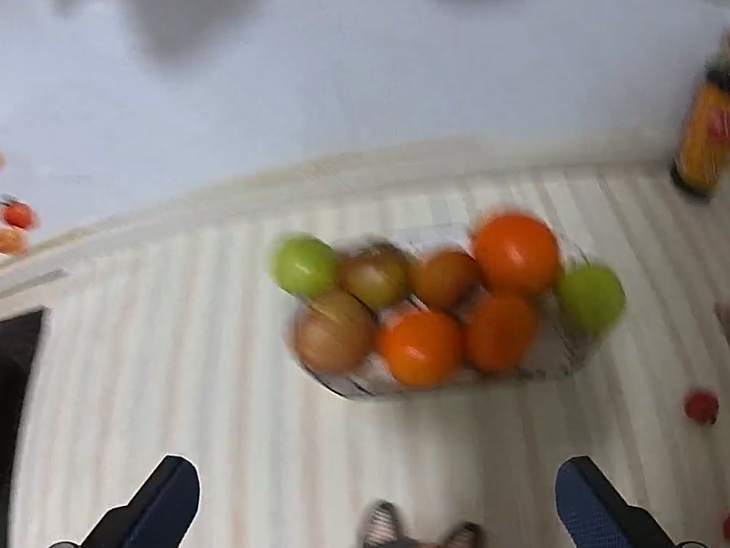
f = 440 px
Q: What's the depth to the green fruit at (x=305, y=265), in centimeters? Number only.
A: 34.9
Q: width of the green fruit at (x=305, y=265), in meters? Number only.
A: 0.055
